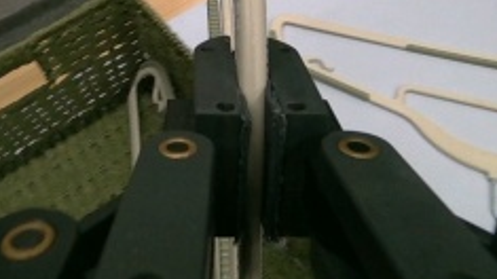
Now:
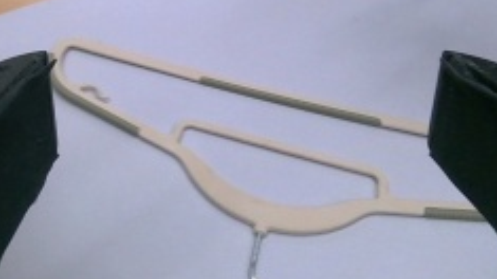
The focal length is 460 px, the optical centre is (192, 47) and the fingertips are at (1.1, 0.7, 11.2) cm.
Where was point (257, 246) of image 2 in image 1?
[493, 189]
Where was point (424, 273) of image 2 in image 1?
out of view
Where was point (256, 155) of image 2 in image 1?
[475, 114]
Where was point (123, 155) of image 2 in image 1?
[361, 117]
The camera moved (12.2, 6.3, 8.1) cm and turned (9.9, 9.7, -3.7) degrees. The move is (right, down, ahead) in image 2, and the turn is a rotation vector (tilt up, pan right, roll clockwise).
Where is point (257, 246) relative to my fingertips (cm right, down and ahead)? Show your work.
Same point in image 1: (493, 189)
Lens distortion: small
Without the rotation = (493, 189) rotated by (-9.9, -9.7, 3.7) degrees = (397, 281)
Disparity in x = 397 − 257 = 140 px
Pixels from centre = 397 − 192 = 205 px
Depth = (focal length × move right − pixels from centre × move ahead) ÷ disparity = (460 × 12.2 − 205 × 8.1) ÷ 140 = (5612 − 1660.5) ÷ 140 = 3951.5 ÷ 140 = 28.2 cm
Right of the camera = (x − centre x) × depth ÷ focal length = (257 − 192) × 28.2 ÷ 460 = 4.0 cm
Down from the camera = (y − centre y) × depth ÷ focal length = (246 − 47) × 28.2 ÷ 460 = 12.2 cm
Offset = (right, down, depth) − fingertips = (4.0, 12.2, 28.2) − (1.1, 0.7, 11.2) = (2.9, 11.5, 17.0) cm
Is that point where the fingertips would close? no
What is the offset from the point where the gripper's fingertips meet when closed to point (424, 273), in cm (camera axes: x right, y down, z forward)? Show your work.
Same point in image 1: out of view, so can't triangulate
Estimated depth ≈ 26.5 cm
Right of the camera ≈ 13.5 cm
Down from the camera ≈ 13.2 cm
Offset = (right, down, depth) − fingertips = (13.5, 13.2, 26.5) − (1.1, 0.7, 11.2) = (12.4, 12.5, 15.3) cm
Is that point where the fingertips would close? no
